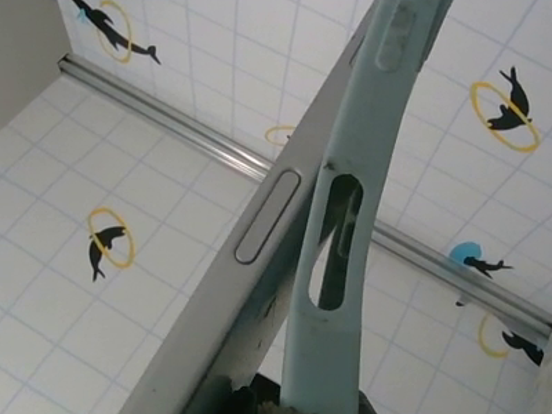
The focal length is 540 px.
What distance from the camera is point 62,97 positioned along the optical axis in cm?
97.9

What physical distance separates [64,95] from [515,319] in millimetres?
858

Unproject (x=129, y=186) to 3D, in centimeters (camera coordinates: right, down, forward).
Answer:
(-24.2, -3.2, 91.0)

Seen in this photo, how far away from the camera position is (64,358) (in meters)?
0.77

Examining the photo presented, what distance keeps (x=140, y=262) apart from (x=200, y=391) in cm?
79.1

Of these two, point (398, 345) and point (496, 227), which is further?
point (398, 345)

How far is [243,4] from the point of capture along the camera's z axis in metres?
0.69

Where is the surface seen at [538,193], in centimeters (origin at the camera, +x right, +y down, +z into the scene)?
(33.1, -1.7, 66.1)

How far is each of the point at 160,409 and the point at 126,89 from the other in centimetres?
95.5

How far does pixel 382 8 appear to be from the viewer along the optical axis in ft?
0.33

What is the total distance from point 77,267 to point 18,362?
15.6 cm

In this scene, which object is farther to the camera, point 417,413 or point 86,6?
point 86,6

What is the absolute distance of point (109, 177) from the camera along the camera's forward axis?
0.92 metres

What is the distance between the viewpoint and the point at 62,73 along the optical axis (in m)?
1.00

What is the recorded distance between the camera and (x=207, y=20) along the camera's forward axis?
74.7 cm

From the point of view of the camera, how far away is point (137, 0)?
79.6cm

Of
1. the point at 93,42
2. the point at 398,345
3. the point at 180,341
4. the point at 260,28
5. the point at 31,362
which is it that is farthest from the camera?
the point at 93,42

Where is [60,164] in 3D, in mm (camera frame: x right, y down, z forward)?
(-357, -69, 917)

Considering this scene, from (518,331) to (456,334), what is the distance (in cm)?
10.6

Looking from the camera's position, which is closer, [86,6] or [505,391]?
[505,391]

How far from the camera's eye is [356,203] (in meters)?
0.09

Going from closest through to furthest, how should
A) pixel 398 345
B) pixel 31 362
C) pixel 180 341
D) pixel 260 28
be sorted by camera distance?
pixel 180 341, pixel 260 28, pixel 31 362, pixel 398 345

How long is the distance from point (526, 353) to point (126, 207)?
2.253 ft
